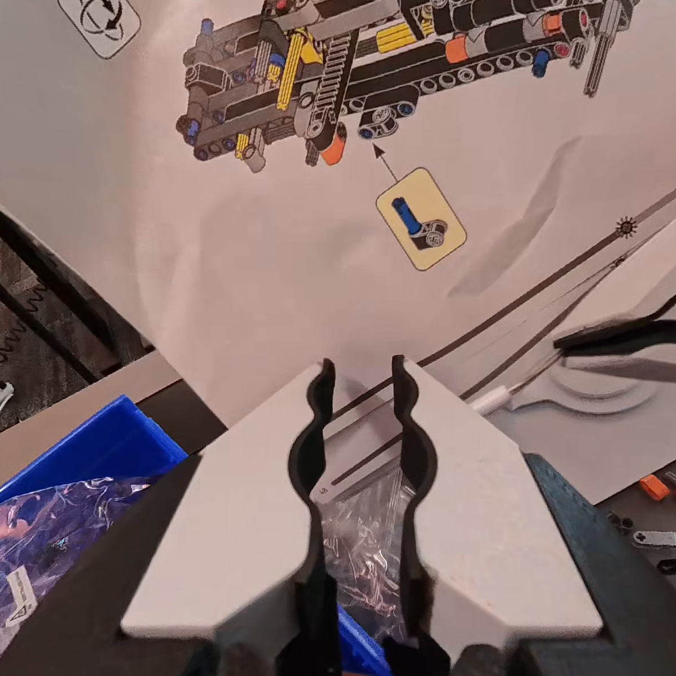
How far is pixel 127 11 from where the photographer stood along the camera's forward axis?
13.5 centimetres

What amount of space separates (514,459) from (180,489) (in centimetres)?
6.6

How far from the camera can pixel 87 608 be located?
0.202 feet

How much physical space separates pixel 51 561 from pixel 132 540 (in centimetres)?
20.1

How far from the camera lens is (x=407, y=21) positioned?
5.43 inches

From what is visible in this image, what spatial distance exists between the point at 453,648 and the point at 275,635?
0.093 feet

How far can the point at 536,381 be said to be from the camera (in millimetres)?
327

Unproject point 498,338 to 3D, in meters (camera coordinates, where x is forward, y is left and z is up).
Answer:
(0.141, -0.051, -0.002)

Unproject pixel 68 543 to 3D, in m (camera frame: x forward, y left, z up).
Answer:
(0.229, 0.138, -0.109)

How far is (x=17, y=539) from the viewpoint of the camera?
23.4 centimetres

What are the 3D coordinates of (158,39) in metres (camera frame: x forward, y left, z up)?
(0.137, 0.045, 0.075)

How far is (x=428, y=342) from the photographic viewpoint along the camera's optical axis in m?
0.141

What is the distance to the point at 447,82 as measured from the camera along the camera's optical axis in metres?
0.139

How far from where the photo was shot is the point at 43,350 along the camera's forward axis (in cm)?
200.9

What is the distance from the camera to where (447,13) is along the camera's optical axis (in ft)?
0.452
